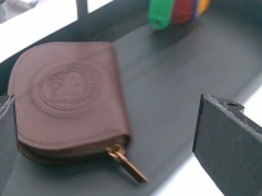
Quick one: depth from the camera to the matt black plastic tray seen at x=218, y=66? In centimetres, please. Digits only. 26.2
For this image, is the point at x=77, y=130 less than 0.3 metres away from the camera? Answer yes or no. Yes.
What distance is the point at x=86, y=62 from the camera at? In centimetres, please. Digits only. 21.9
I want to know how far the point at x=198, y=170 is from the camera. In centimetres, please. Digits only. 19.0
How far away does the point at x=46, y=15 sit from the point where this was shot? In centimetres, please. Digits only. 35.9
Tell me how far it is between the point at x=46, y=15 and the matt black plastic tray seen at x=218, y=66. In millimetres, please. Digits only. 228
